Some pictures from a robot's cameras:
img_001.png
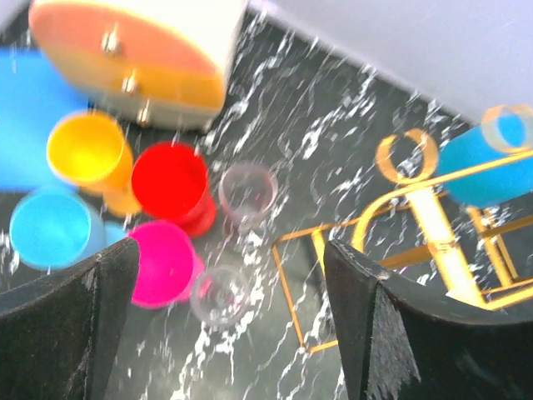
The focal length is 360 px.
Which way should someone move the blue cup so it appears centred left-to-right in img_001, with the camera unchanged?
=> right
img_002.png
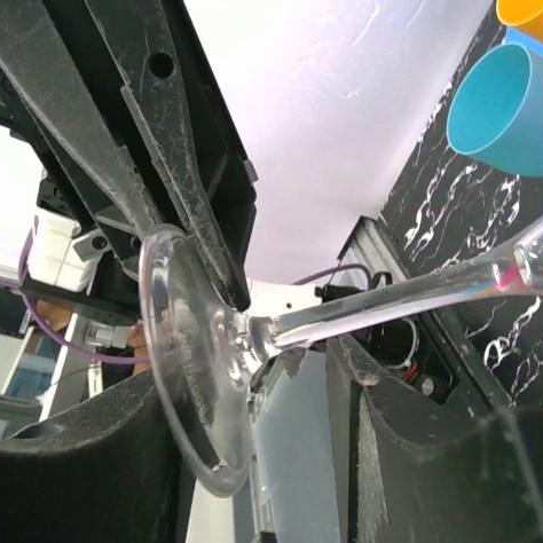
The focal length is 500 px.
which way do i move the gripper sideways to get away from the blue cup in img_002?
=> left
